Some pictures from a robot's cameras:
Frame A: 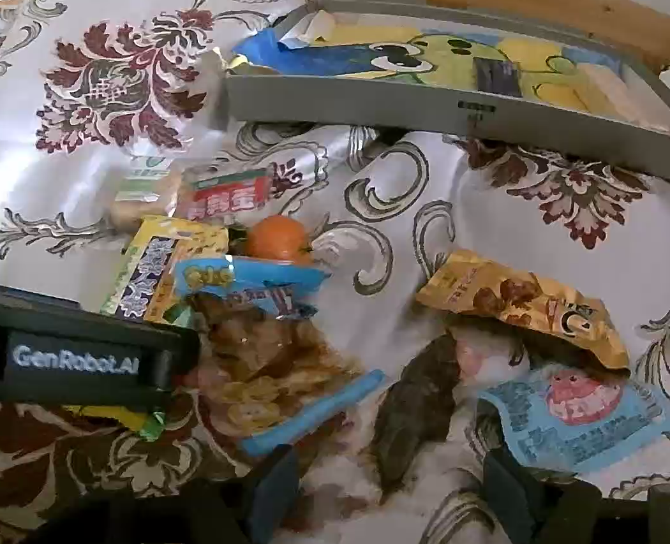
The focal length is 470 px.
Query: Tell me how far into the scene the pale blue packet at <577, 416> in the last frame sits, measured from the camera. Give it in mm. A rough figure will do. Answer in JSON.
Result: {"value_mm": 165}
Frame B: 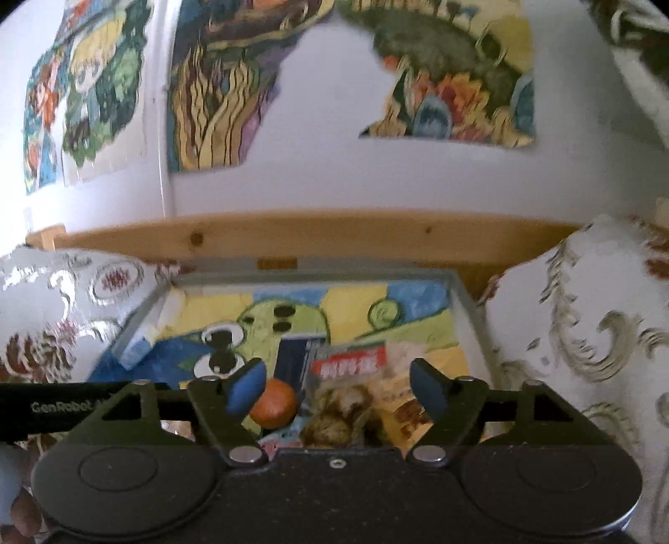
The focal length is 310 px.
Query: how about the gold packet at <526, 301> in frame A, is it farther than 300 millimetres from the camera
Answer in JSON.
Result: {"value": false}
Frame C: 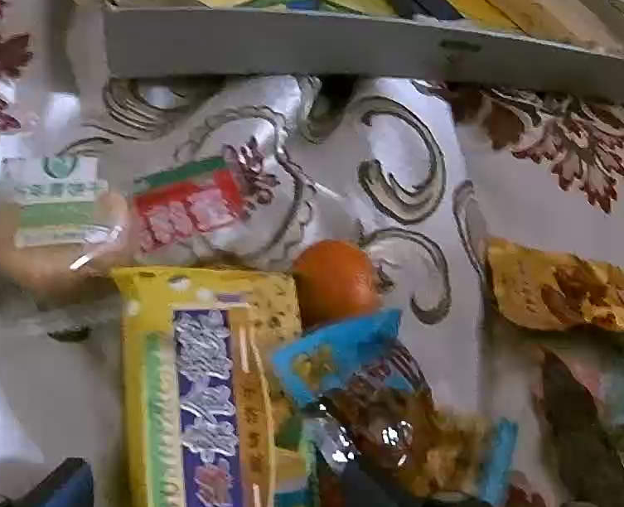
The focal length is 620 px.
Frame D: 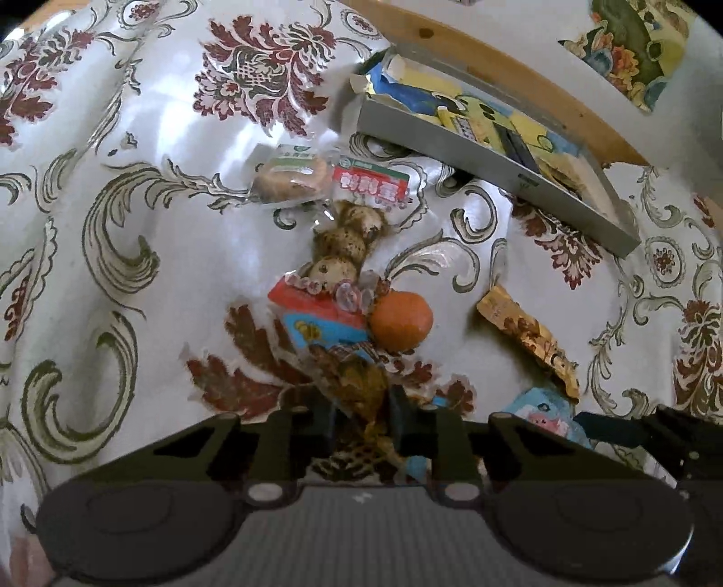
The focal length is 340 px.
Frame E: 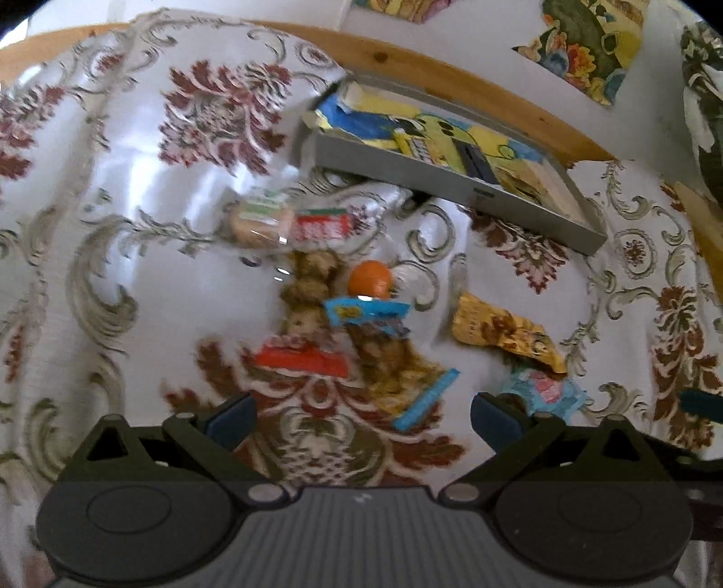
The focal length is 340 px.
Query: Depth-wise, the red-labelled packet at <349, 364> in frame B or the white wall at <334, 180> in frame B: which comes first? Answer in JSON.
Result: {"value": "red-labelled packet"}
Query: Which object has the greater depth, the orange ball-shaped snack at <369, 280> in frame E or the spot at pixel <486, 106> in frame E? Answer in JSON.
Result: {"value": "spot at pixel <486, 106> in frame E"}
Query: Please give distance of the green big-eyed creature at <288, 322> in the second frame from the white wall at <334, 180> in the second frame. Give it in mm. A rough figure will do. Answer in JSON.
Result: {"value_mm": 195}
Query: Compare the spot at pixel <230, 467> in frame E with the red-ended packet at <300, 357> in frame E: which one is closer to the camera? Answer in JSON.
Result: {"value": "spot at pixel <230, 467> in frame E"}
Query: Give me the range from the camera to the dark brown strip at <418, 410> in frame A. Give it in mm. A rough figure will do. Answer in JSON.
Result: {"value_mm": 167}
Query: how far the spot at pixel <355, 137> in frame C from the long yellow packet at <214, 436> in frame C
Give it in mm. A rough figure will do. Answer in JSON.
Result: {"value_mm": 158}
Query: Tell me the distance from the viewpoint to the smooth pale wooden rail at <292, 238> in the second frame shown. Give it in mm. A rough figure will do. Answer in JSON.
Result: {"value_mm": 362}
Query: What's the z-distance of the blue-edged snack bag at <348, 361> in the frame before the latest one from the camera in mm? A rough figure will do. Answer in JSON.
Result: {"value_mm": 151}
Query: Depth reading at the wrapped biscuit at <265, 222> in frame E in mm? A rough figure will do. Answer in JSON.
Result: {"value_mm": 232}
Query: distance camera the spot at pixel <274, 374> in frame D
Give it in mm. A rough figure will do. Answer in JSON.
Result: {"value_mm": 156}
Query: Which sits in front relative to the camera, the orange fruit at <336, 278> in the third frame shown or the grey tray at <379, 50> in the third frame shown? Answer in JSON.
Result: {"value": "orange fruit"}
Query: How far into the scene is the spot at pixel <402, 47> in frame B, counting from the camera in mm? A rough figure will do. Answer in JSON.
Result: {"value_mm": 310}
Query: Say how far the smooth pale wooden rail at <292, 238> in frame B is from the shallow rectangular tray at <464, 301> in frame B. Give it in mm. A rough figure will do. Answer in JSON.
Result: {"value_mm": 204}
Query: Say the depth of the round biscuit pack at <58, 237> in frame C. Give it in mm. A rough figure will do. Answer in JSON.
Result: {"value_mm": 186}
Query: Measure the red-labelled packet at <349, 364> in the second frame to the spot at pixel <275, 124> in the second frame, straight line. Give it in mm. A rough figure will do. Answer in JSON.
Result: {"value_mm": 324}
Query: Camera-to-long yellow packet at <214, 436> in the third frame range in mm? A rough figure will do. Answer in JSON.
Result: {"value_mm": 158}
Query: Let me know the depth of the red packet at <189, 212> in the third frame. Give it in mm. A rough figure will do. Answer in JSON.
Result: {"value_mm": 233}
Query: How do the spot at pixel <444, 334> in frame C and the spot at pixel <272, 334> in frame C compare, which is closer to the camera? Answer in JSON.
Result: {"value": "spot at pixel <272, 334> in frame C"}
